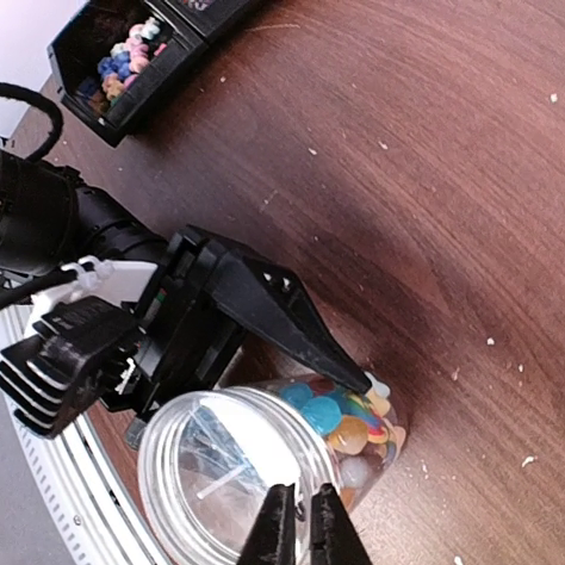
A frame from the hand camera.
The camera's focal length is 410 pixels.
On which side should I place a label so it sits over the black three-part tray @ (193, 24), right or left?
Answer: left
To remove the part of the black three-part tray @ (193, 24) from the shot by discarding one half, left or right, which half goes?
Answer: left
